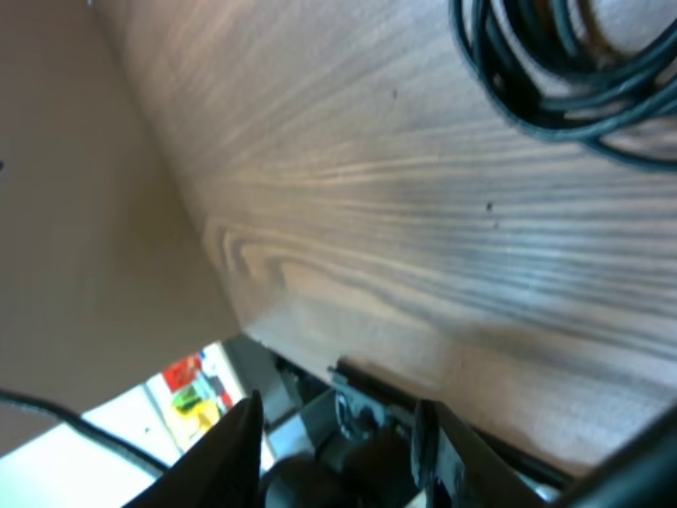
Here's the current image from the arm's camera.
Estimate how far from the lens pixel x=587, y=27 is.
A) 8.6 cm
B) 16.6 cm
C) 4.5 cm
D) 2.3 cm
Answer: B
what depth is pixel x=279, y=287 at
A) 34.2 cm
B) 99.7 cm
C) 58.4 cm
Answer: C
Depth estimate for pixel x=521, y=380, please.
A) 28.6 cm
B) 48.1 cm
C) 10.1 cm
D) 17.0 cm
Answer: A
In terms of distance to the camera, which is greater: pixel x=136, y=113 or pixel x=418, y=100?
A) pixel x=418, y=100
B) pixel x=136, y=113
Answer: B
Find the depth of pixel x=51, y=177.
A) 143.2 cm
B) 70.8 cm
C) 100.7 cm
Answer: B
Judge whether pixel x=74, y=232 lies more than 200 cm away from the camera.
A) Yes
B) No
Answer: B
